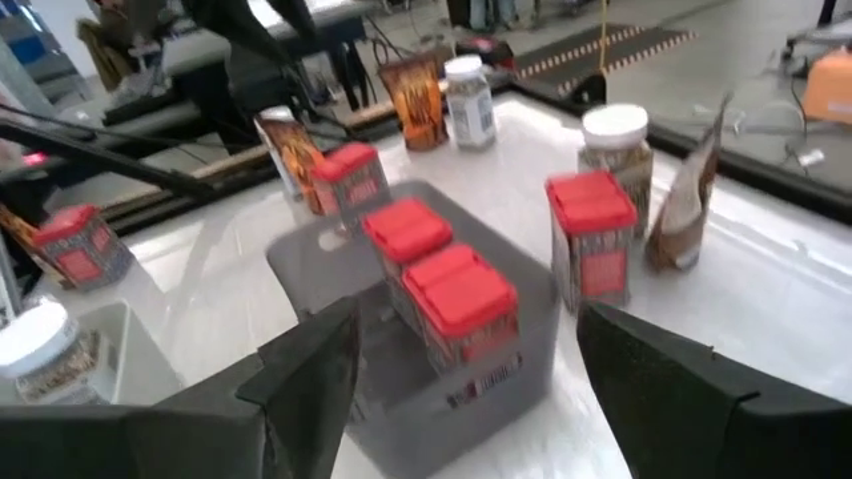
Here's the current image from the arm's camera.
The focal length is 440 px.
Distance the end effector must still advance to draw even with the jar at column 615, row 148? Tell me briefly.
Roughly 22.7 centimeters ahead of the tips.
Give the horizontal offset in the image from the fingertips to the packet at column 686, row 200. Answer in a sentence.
It comes to 17.0 centimeters to the right.
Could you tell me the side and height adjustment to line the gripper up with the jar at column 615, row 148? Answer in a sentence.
Move the gripper 12.6 centimeters to the right and 0.9 centimeters up.
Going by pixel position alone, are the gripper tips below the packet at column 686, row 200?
Yes.
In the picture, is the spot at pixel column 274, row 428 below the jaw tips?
Yes.
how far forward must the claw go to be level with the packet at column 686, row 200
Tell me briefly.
About 20.0 centimeters along the axis.
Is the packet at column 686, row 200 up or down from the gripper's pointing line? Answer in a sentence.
In the gripper frame, the vertical direction toward the packet at column 686, row 200 is down.
